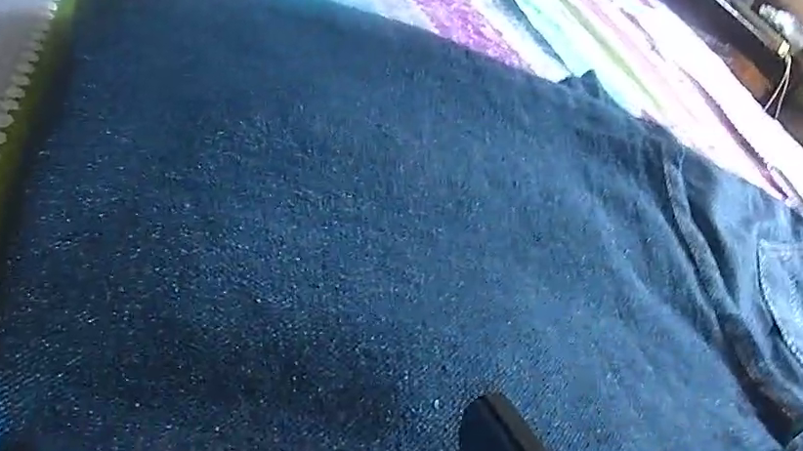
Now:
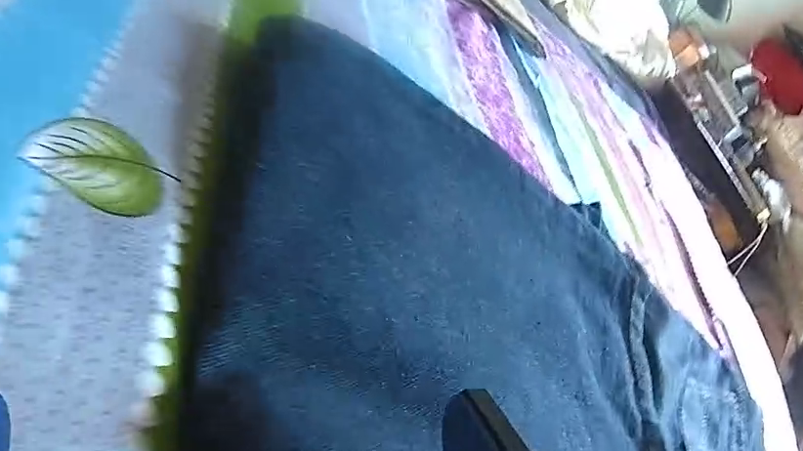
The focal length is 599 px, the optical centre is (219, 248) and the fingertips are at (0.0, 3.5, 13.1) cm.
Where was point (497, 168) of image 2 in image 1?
[436, 60]
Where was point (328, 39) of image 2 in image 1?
out of view
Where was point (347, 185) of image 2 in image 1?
[190, 137]
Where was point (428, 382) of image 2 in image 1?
[343, 375]
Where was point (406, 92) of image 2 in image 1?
[291, 7]
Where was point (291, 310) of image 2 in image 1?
[94, 332]
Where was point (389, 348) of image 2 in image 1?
[264, 343]
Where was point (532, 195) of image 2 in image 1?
[495, 79]
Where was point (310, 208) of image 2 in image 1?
[125, 182]
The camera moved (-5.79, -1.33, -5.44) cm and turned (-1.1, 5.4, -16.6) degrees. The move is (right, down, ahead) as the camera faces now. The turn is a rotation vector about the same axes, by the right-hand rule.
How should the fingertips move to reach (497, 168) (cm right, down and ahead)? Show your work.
Match in image 1: (436, 60)
Lens distortion: too large to triangulate
Estimated depth ≈ 26.9 cm
Right of the camera ≈ 13.6 cm
Down from the camera ≈ -3.9 cm
From the fingertips = (right, down, depth) − fingertips = (13.6, -3.9, 26.9) − (0.0, 3.5, 13.1) = (13.6, -7.4, 13.8) cm
Would the fingertips close on that exact spot? no
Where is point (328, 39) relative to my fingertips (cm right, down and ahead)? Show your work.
Match in image 1: out of view, so can't triangulate
Estimated depth ≈ 24.7 cm
Right of the camera ≈ 4.8 cm
Down from the camera ≈ -9.1 cm
From the fingertips = (right, down, depth) − fingertips = (4.8, -9.1, 24.7) − (0.0, 3.5, 13.1) = (4.8, -12.6, 11.6) cm
Would the fingertips close on that exact spot? no
